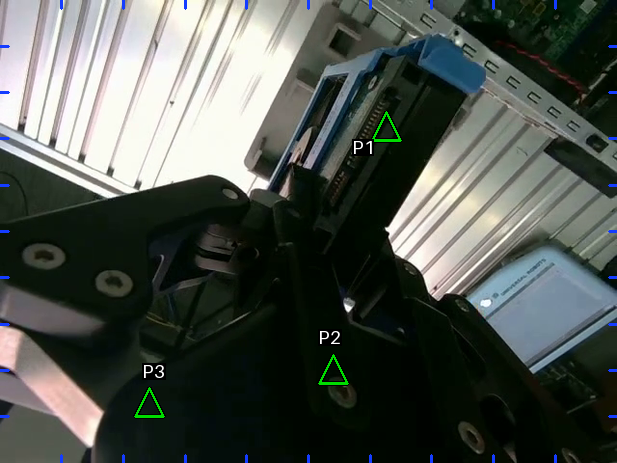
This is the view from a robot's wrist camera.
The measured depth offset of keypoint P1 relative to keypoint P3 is 55 mm.
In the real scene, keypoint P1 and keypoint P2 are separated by 72 mm, point to point.
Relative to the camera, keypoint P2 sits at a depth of 68 mm.
